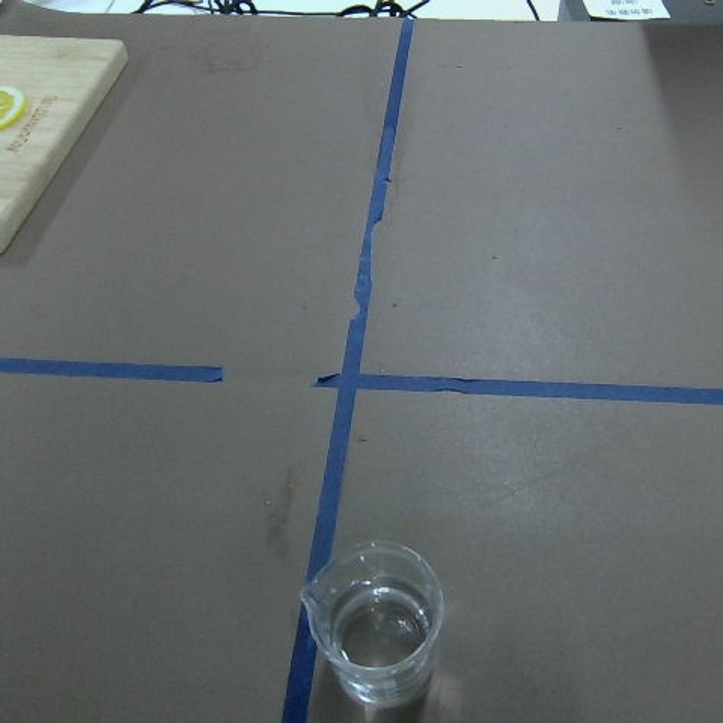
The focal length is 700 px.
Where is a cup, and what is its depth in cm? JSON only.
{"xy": [375, 598], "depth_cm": 31.6}
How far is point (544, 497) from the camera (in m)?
0.346
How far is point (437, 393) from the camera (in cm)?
38.4
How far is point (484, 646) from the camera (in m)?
0.304
